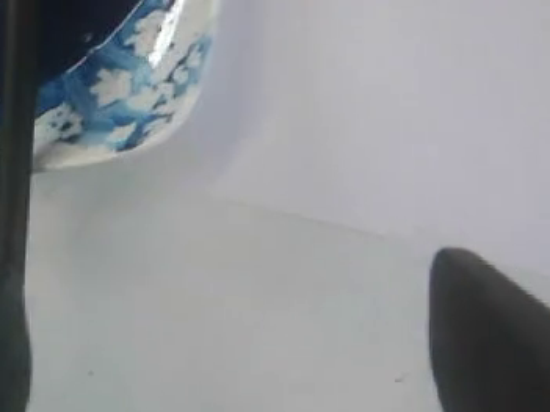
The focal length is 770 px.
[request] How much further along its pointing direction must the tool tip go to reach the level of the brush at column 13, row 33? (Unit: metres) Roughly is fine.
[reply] 0.17 metres
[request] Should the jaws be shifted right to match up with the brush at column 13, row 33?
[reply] no
